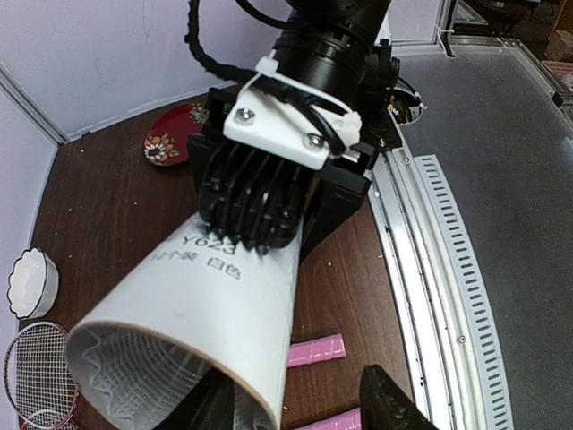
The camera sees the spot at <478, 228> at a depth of 38.0 cm.
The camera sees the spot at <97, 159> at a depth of 55.8 cm.
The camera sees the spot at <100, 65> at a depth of 51.9 cm.
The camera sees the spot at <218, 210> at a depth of 9.4 cm.
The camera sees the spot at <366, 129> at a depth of 46.7 cm.
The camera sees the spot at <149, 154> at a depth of 51.0 cm.
